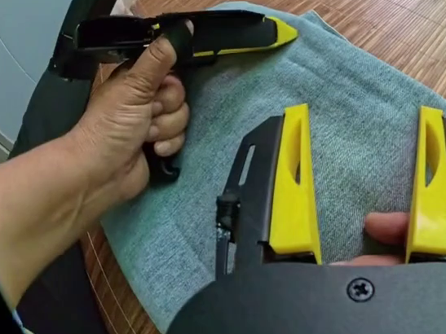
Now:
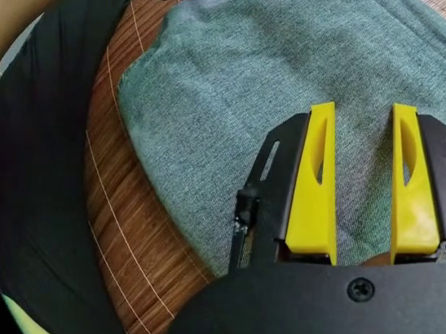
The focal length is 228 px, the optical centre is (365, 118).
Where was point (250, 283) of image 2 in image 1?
on the gripper
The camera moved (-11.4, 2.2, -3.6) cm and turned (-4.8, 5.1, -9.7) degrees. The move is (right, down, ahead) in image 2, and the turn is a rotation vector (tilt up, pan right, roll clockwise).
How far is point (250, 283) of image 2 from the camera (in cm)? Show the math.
Same point in image 1: it moves with the camera, so can't triangulate
Depth ≈ 4.5 cm
